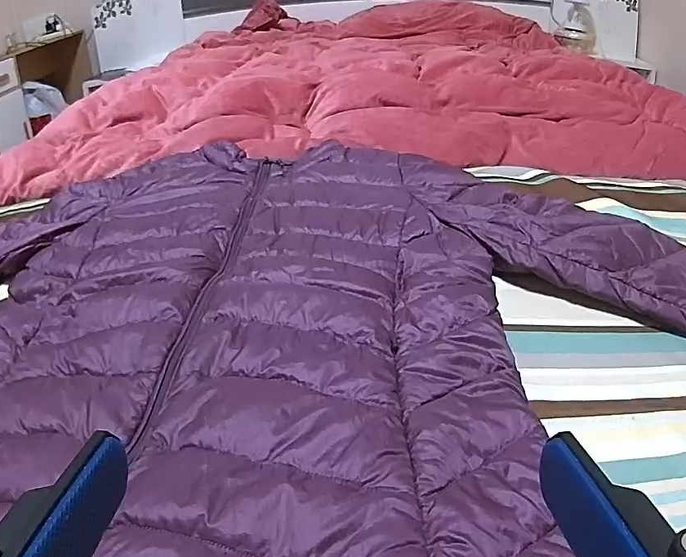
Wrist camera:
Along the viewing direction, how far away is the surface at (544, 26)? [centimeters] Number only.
209.7

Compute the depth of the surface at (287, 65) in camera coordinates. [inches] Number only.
48.9

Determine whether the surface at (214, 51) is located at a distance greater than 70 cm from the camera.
yes

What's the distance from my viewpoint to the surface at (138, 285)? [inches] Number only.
14.1

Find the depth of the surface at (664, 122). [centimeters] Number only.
83.0

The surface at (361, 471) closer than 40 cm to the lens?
yes

